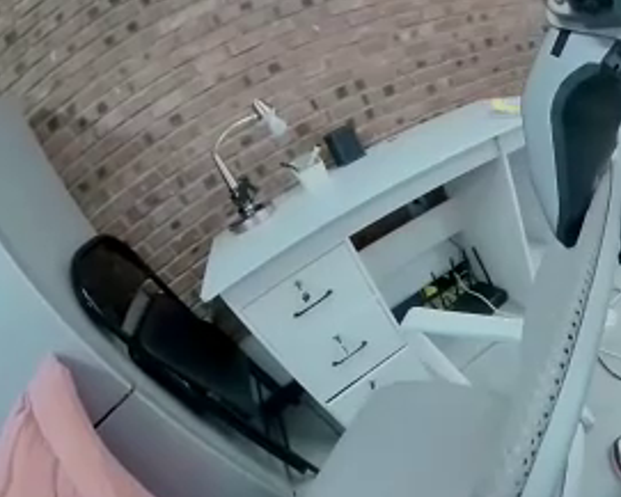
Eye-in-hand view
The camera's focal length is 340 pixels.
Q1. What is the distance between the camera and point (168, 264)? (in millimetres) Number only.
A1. 1389

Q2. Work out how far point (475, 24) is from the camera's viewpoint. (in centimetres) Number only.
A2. 135.2

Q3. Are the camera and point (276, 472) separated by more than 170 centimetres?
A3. No.

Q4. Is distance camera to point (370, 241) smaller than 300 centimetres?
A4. Yes.

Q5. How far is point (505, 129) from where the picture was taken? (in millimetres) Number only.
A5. 871

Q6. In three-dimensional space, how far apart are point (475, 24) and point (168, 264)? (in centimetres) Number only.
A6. 157.0

